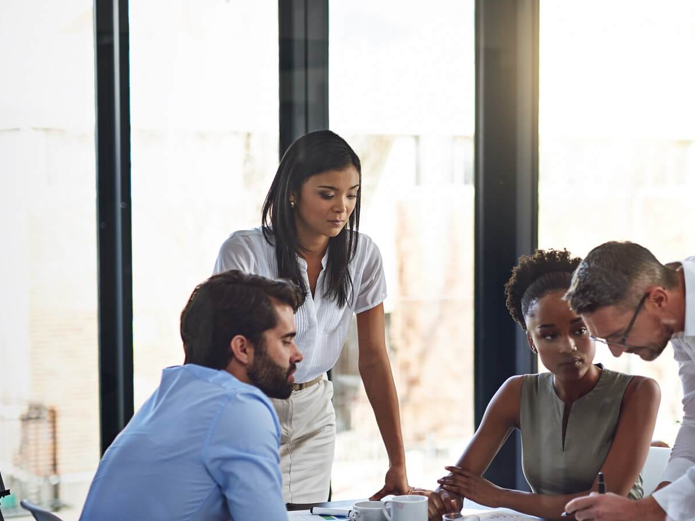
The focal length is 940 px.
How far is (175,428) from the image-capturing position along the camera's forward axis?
169 cm

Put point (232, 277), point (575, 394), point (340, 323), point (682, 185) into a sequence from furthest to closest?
1. point (682, 185)
2. point (340, 323)
3. point (575, 394)
4. point (232, 277)

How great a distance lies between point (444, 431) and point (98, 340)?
141cm

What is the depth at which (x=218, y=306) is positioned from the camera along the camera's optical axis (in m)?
1.91

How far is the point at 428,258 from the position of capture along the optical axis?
382 centimetres

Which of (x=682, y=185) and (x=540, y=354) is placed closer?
(x=540, y=354)

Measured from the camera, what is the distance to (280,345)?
6.36 feet

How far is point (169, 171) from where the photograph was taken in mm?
3601

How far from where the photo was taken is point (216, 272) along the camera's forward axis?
2.40 meters

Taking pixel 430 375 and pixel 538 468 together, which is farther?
pixel 430 375

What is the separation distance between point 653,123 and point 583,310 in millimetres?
1749

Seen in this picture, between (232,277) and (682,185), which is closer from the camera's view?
(232,277)

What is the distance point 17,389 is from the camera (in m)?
3.53

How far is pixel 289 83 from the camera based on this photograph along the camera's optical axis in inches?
143

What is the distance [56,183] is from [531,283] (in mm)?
1905

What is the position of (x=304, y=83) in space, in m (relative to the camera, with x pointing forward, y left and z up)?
(3.65, 0.16, 0.68)

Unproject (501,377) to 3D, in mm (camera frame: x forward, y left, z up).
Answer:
(3825, -633, -483)

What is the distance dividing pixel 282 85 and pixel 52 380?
140 centimetres

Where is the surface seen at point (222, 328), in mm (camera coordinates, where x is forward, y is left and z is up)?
(1887, 247, -135)

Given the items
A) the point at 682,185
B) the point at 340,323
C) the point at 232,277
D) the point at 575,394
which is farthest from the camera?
the point at 682,185

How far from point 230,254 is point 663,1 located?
1923mm

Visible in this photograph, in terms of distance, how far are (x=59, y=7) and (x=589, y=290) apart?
2.42 meters

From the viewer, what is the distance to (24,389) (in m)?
3.54
